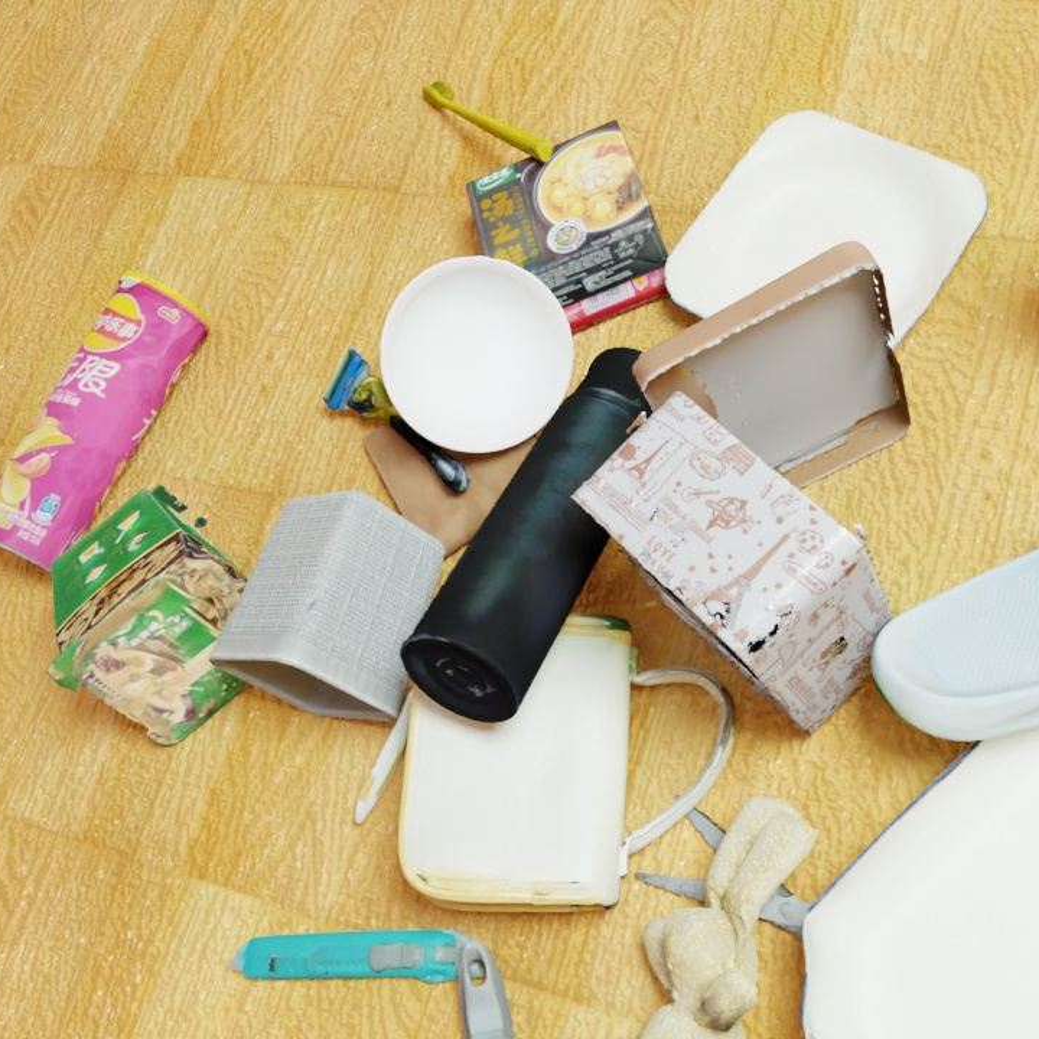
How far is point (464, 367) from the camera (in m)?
0.796
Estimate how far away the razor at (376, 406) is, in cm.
86.0
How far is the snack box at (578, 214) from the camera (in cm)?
88.2
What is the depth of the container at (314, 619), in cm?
78.9
